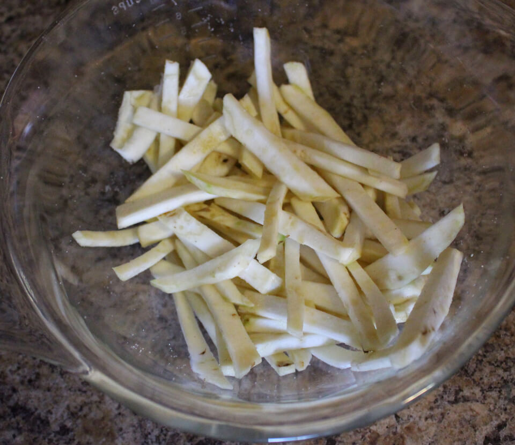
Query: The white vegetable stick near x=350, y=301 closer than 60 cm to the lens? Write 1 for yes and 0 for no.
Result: 1
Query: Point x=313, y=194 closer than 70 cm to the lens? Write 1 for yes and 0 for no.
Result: 1
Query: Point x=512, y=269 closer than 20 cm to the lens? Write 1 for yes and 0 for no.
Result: 0
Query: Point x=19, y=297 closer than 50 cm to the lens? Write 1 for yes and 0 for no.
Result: 1
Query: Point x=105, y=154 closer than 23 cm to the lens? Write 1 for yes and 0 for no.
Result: 0
